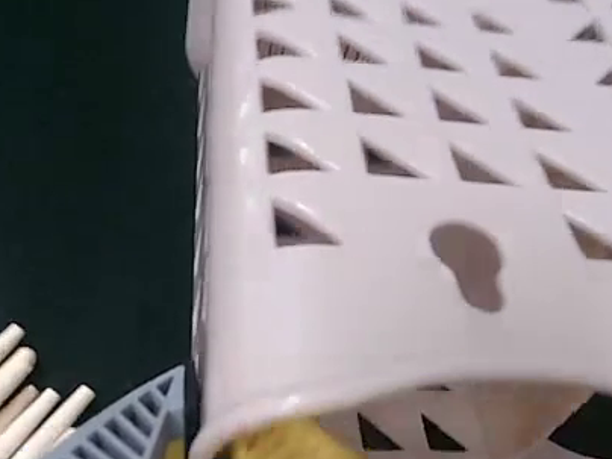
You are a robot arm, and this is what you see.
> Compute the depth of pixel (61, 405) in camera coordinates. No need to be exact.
Roughly 0.17 m.
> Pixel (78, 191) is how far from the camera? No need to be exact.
0.20 m.
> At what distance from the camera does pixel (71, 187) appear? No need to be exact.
Roughly 0.20 m from the viewpoint.
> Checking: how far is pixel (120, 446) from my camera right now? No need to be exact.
It's about 0.10 m away.
